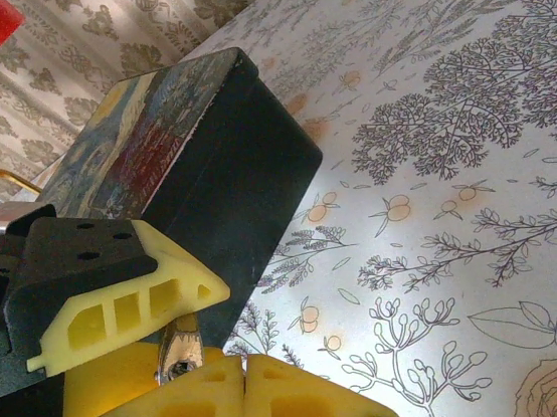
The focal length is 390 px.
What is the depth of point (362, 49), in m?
0.273
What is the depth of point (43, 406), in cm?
11.8
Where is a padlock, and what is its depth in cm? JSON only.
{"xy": [180, 347], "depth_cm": 11.7}
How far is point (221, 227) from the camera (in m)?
0.202
